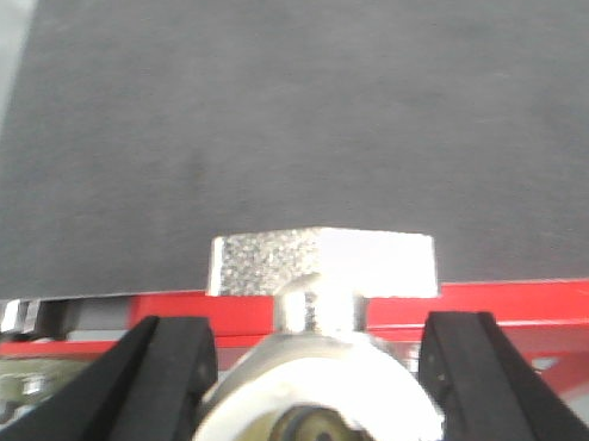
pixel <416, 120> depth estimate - 16.6 inches
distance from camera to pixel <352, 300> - 4.6 inches
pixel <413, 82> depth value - 17.2 inches
